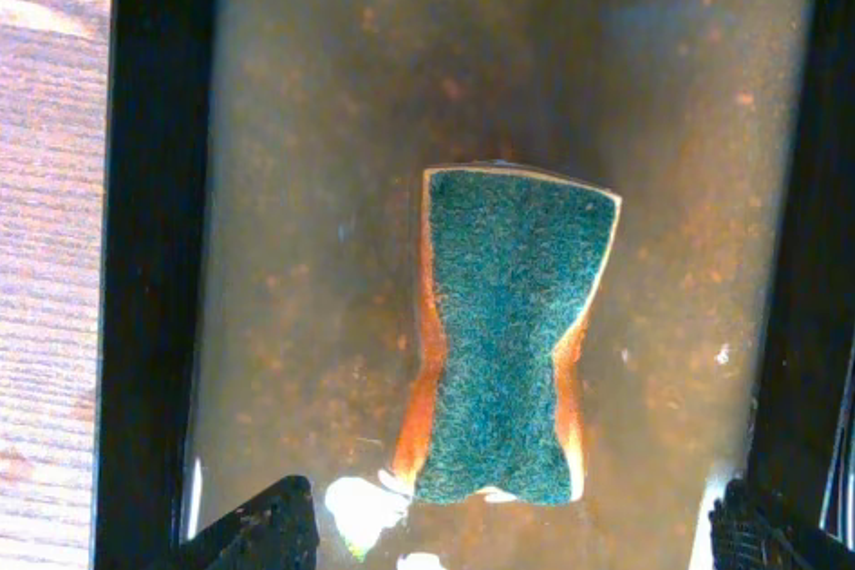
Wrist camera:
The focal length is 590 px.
Reaching the sponge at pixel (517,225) means the fingers travel 0cm to the right, 2cm up and 7cm forward.
